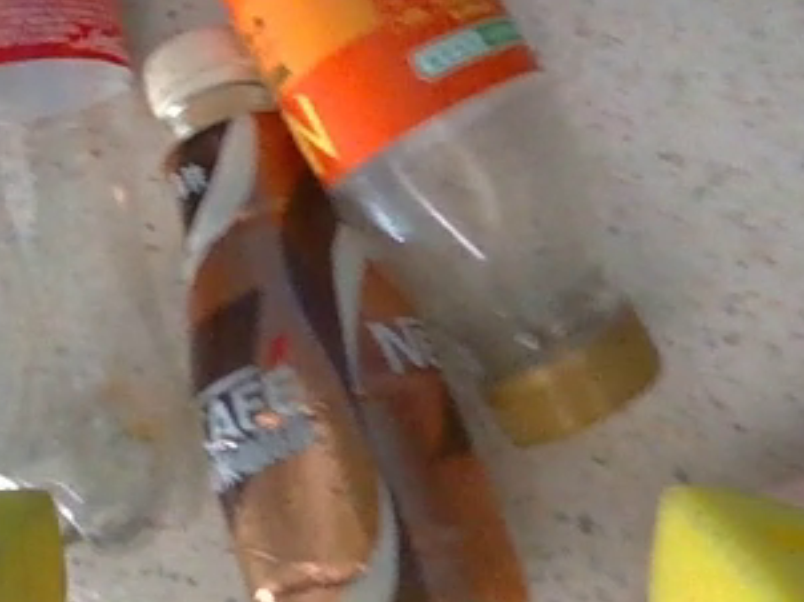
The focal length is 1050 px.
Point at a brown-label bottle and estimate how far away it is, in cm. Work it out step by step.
Location: (374, 547)
Opposite edges: (205, 448), (439, 375)
Size in pixels = √((439 - 205)² + (448 - 375)²) = 245 px
Actual size ≈ 5.4 cm
Distance from the camera = focal length × actual size / size in pixels = 1050 × 5.4 / 245 = 23.1 cm
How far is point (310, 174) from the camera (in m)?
0.253
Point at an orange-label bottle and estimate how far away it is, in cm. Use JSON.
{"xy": [374, 22], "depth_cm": 22.2}
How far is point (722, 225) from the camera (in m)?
0.256
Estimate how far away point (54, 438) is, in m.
0.266
